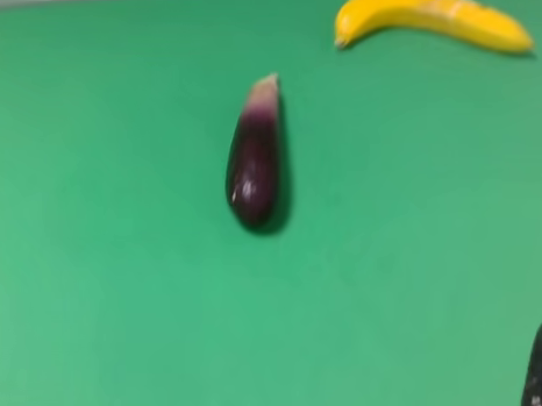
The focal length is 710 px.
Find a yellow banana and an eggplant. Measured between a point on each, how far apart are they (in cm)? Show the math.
Yellow banana: at (433, 15), depth ≈ 67.9 cm
Eggplant: at (255, 154), depth ≈ 55.0 cm
Difference in the image plane ≈ 22.7 cm
Depth difference = 67.9 - 55.0 = 12.9 cm
Straight-line distance = √(difference in the image plane² + depth difference²) = √(22.7² + 12.9²) = 26.1 cm
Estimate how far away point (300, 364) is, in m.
0.496
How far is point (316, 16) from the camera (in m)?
0.704
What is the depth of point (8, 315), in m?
0.508
